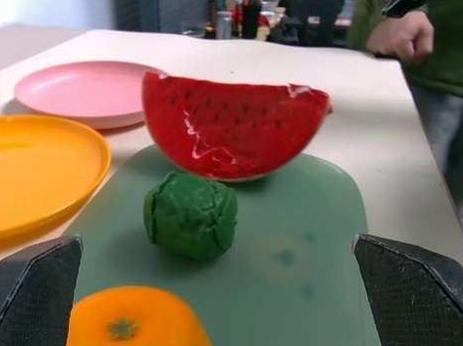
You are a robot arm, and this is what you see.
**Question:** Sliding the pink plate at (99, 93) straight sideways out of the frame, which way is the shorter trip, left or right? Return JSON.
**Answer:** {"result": "left"}

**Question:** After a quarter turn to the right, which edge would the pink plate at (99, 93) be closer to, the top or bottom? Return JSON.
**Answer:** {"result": "top"}

